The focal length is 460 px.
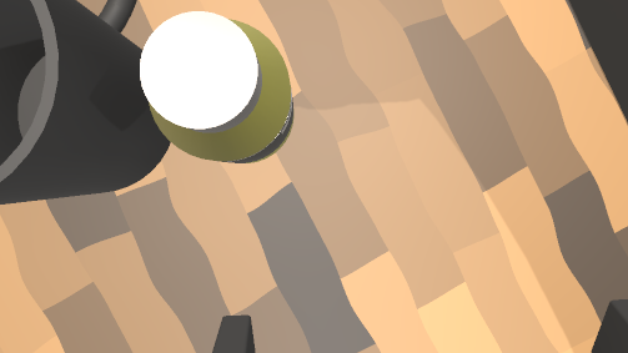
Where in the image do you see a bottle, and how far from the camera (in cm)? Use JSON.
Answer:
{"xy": [217, 87], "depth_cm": 11.7}

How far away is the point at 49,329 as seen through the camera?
0.21 m

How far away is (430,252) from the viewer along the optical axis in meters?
0.21

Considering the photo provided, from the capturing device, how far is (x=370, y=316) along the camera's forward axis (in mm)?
212

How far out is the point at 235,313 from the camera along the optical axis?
210mm

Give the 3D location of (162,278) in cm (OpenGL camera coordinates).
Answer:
(-6.9, -4.7, -20.9)

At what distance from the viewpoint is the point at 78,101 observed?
0.389ft

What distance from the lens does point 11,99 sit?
19.7 cm

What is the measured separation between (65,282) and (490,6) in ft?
0.76

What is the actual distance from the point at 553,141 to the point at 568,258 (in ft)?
0.18

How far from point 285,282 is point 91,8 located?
0.15m

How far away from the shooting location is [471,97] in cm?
21.1

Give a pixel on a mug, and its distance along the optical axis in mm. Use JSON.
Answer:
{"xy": [4, 79], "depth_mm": 189}

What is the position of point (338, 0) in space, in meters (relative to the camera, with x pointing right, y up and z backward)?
(0.011, 0.081, -0.209)

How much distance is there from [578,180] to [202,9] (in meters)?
0.19

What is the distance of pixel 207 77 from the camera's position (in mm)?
116
